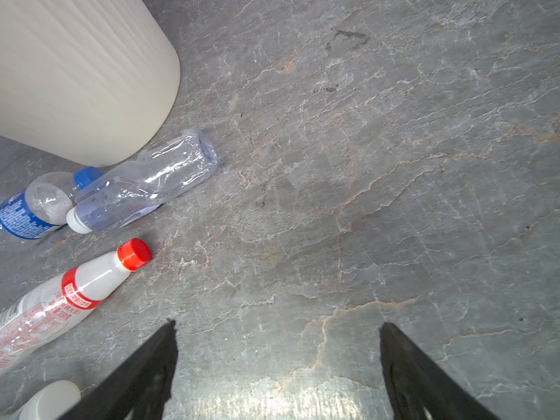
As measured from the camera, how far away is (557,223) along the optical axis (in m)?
0.182

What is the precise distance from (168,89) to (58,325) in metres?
0.284

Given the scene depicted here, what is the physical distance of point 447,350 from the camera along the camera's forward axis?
0.599 ft

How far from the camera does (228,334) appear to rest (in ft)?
0.756

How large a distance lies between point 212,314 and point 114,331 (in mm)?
124

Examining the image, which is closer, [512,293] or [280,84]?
[512,293]

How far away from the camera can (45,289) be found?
243 millimetres

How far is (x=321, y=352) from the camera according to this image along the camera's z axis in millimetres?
205

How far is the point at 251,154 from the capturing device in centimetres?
27.1

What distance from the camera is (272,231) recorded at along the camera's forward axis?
0.243m

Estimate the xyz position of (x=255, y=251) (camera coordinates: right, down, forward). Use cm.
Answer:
(-2.5, 3.9, 24.3)

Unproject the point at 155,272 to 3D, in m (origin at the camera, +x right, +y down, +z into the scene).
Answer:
(-0.142, 0.066, 0.270)

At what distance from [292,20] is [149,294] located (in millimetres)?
362

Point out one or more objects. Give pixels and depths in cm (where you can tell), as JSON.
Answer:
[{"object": "crumpled clear bottle", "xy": [152, 177]}, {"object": "red-capped bottle", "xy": [36, 312], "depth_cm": 23.5}, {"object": "blue-labelled bottle", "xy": [25, 214], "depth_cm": 27.8}]

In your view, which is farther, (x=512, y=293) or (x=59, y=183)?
(x=59, y=183)

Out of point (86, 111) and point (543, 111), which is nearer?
point (543, 111)

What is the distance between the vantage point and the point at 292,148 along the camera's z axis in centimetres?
25.9

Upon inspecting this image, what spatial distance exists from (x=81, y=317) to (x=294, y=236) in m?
0.246
